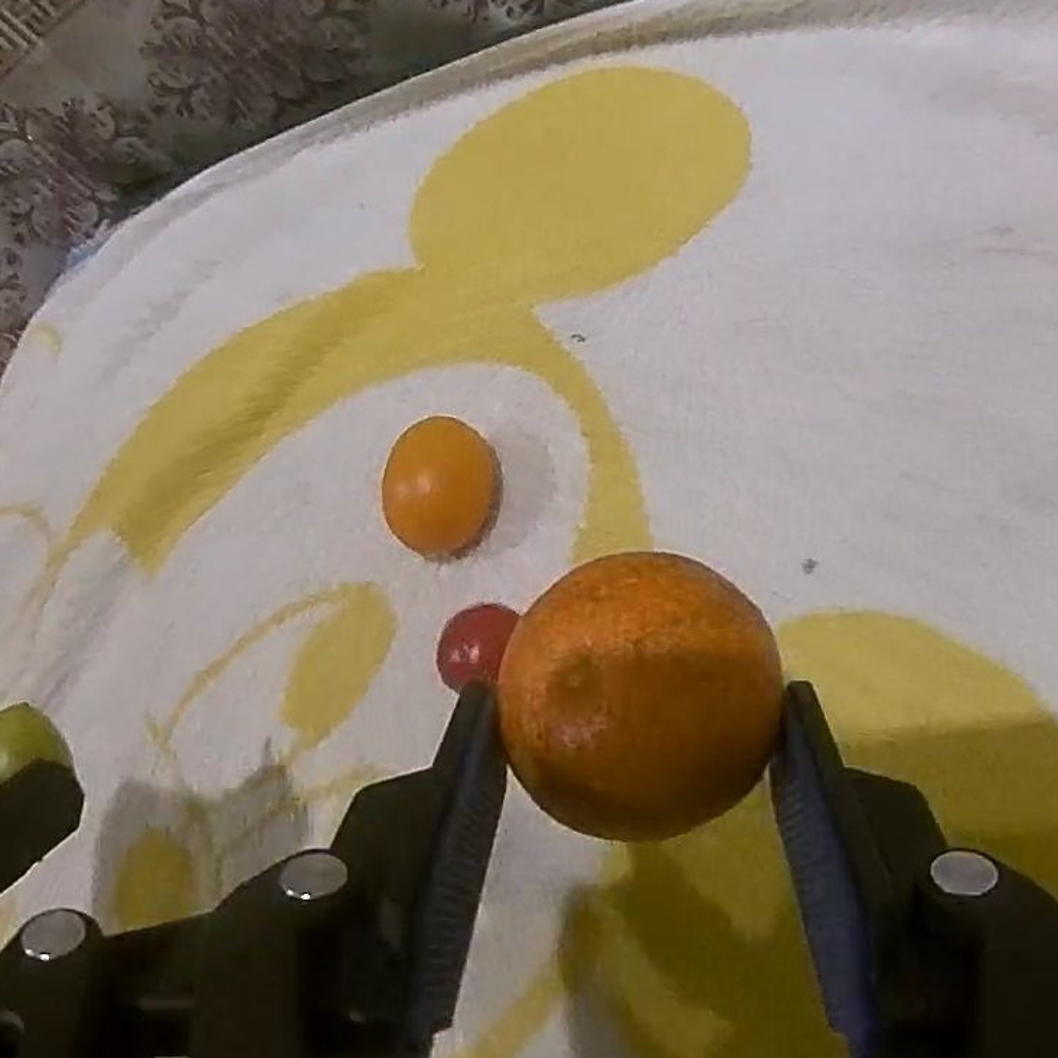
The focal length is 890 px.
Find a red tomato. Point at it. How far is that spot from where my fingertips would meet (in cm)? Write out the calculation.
Where the fingertips would meet: at (637, 731), depth: about 12.9 cm
Red tomato: at (476, 639), depth: about 24.0 cm
Forward = object depth - fingertip depth = 24.0 - 12.9 = 11.1 cm
Right of the fingertips: about -4.3 cm
Down from the fingertips: about 0.5 cm
Total distance = sqrt(forward^2 + right^2 + down^2) = sqrt(11.1^2 + (-4.3)^2 + 0.5^2) = 11.9 cm
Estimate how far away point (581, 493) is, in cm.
27.2
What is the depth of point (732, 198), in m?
0.302
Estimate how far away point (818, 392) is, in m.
0.255
